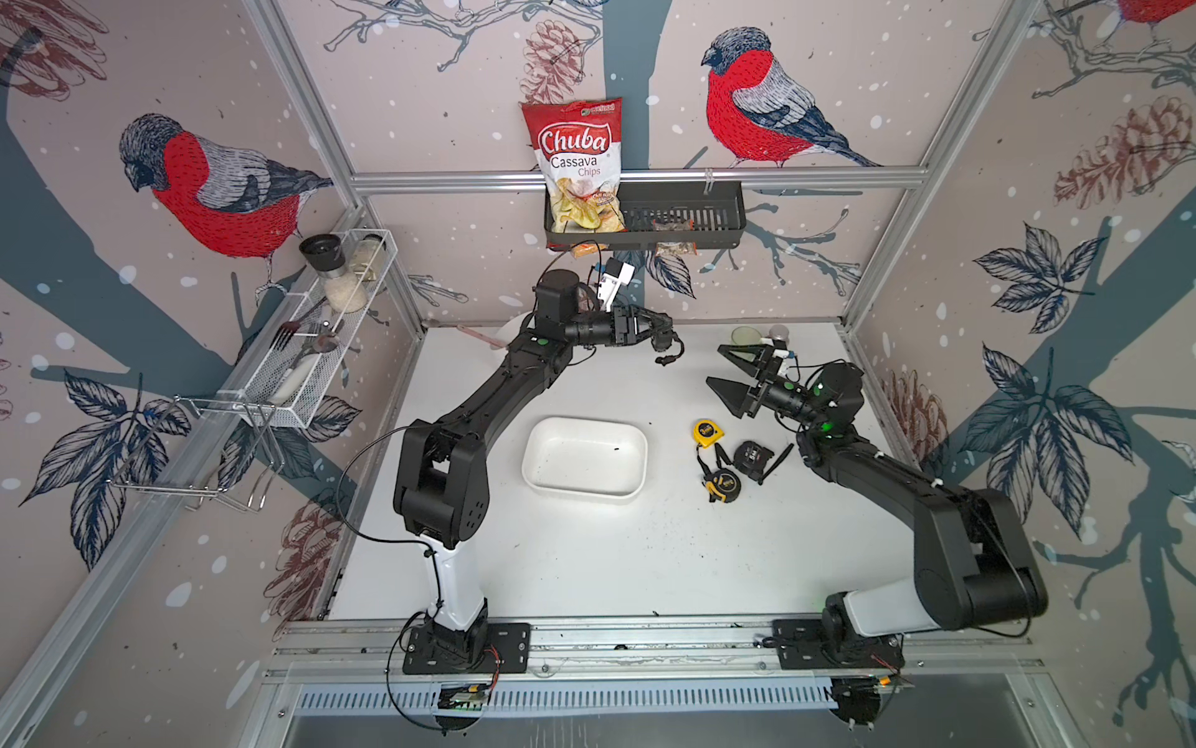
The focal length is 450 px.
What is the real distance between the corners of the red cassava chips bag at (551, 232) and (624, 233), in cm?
14.6
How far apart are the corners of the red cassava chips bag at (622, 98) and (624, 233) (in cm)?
23.8
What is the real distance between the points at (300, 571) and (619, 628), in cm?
57.8
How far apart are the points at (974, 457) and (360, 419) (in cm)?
126.0
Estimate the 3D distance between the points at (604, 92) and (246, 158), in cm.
61.2
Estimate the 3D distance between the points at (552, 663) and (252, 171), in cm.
93.2
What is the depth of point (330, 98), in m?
0.835
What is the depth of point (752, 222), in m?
1.075
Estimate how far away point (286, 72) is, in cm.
77.5
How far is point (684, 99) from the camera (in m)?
0.873
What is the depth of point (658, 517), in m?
0.897
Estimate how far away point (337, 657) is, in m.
0.747
